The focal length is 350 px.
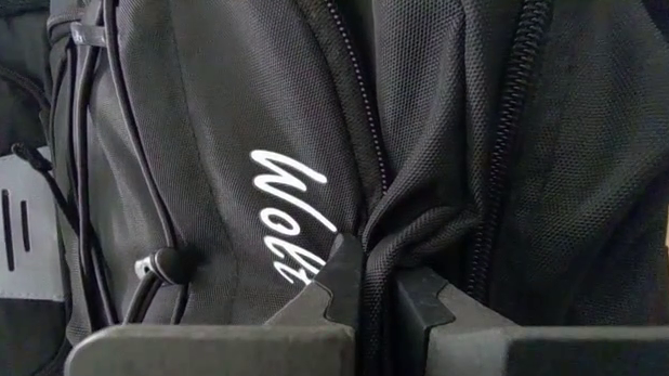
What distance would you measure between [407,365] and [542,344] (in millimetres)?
41

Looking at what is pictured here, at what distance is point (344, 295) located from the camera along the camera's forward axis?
6.8 centimetres

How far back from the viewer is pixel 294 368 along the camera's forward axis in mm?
35

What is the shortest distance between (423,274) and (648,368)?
0.04 m

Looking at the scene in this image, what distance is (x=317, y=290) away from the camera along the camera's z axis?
69 mm

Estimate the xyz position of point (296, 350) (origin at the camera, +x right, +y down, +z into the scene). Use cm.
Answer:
(-0.4, 1.6, 3.4)

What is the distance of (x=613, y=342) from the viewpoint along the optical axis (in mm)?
34

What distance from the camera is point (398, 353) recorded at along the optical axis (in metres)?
0.07

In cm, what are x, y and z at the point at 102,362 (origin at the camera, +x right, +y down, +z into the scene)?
(-2.3, 1.8, 3.5)

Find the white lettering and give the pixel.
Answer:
(294, 222)

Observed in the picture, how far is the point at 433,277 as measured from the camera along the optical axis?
0.08 m

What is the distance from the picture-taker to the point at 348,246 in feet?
0.32

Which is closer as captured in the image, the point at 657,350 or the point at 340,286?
the point at 657,350

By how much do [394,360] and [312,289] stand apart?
0.090ft

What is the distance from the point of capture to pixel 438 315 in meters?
0.06

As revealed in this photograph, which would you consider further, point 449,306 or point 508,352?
point 449,306
